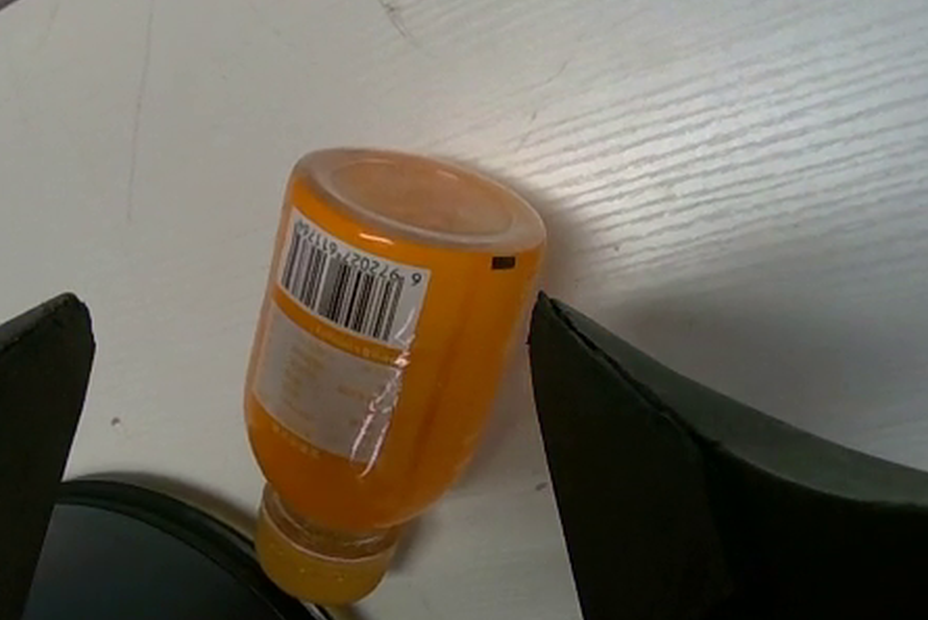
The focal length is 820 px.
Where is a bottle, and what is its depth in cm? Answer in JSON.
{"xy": [407, 261], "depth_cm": 17.0}
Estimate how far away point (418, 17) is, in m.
0.246
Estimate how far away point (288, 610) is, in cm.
23.6
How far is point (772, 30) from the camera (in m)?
0.205
